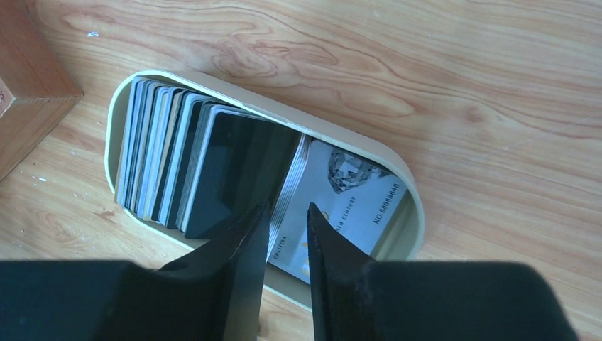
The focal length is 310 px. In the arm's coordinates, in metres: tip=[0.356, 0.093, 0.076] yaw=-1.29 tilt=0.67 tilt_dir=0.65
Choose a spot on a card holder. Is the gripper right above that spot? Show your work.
Card holder: pixel (400, 241)
Spot straight below the gripper: (299, 194)
Offset right in the image ≈ 0.056 m
Offset up in the image ≈ -0.020 m
Image right, in the arm's axes = (cos(yaw), sin(yaw)) = (cos(-1.29), sin(-1.29)) = (0.277, -0.961)
Image up, in the arm's axes = (-sin(yaw), cos(yaw)) = (0.961, 0.277)
Move = offset right × image right + offset up × image up = 0.056 × (0.277, -0.961) + (-0.020) × (0.961, 0.277) = (-0.004, -0.059) m
Goal = tip + move = (0.356, 0.093) + (-0.004, -0.059) = (0.352, 0.034) m
Length of the move = √((-0.004)² + (-0.059)²) = 0.059 m
Lined up (within 0.02 m)? 0.059 ≥ 0.02, so no
